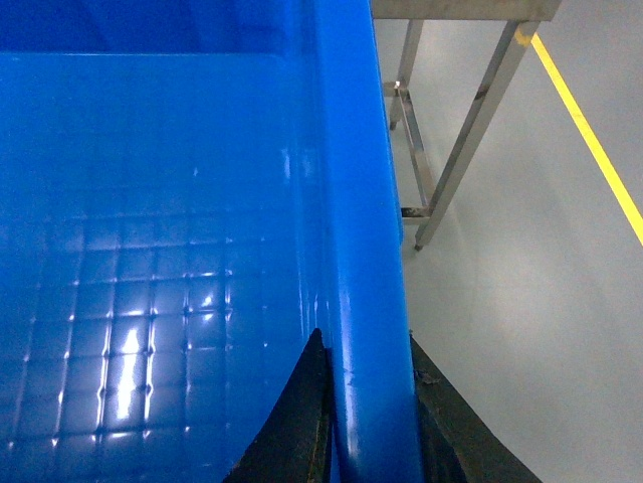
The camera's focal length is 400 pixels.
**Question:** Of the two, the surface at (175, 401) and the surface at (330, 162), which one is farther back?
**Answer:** The surface at (175, 401)

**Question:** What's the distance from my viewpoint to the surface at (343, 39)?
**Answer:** About 4.0 inches

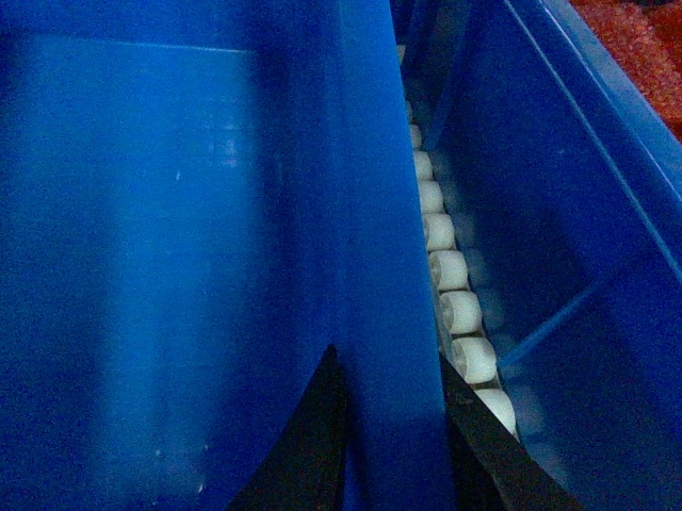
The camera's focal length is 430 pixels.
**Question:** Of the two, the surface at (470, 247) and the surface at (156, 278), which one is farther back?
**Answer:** The surface at (470, 247)

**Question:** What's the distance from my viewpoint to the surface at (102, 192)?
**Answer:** About 9.6 inches

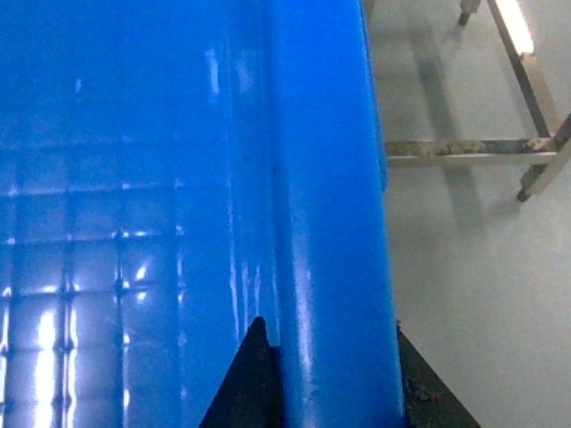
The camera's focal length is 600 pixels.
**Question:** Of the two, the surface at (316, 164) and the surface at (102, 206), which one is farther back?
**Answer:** The surface at (102, 206)

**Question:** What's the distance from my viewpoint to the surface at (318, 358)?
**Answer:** About 3.1 inches

